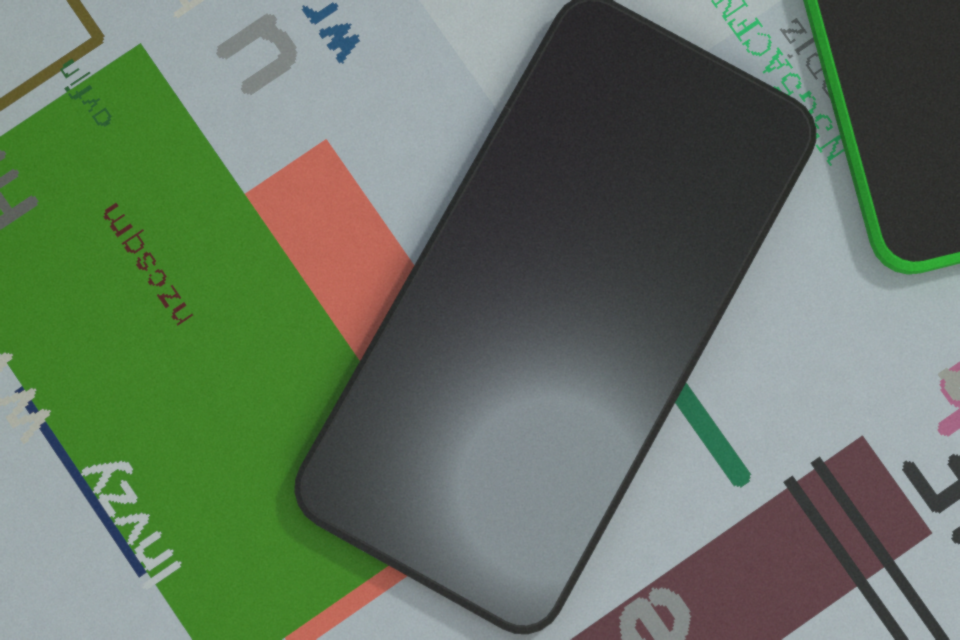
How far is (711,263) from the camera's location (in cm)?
58.7

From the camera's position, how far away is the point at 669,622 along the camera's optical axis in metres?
0.584

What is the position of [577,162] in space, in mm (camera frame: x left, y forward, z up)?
(-23, 590, 37)

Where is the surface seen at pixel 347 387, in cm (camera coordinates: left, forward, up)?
(3.1, 58.4, -1.6)

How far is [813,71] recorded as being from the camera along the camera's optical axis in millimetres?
602

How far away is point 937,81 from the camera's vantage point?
0.593m

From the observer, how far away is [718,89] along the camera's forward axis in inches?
23.33

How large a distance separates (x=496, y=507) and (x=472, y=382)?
0.030 metres

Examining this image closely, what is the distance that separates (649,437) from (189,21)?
15.0 centimetres

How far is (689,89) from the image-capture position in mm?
593

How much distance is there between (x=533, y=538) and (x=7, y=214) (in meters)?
0.148

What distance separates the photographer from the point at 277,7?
0.604 metres

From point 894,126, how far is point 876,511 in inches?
3.60

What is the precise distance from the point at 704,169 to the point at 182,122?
126mm

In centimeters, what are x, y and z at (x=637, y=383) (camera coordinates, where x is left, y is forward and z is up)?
(-3.7, 58.3, -1.5)

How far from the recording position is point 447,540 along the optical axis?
0.578m

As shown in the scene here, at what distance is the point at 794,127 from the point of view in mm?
591

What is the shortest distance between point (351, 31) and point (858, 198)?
128mm
